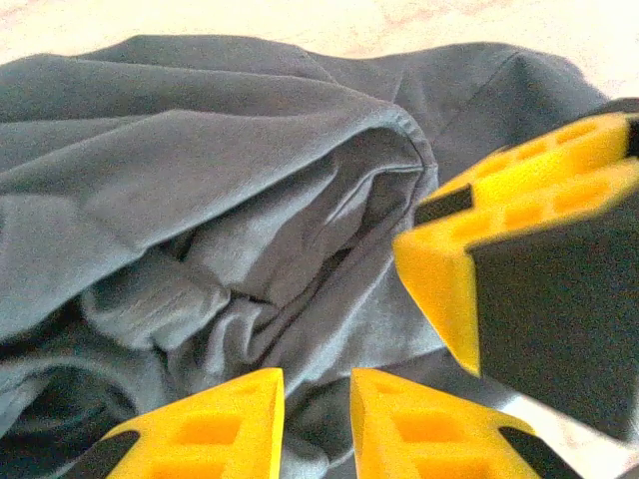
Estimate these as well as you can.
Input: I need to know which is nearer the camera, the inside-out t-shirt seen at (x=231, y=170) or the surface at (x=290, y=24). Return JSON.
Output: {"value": "inside-out t-shirt seen at (x=231, y=170)"}
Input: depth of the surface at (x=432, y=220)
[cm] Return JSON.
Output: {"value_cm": 13}
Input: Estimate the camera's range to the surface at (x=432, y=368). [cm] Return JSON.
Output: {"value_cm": 24}
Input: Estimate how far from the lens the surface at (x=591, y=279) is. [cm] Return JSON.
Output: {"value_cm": 7}
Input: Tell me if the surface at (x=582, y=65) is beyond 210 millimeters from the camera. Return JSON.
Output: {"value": true}
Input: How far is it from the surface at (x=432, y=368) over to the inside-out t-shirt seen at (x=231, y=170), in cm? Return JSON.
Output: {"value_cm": 17}
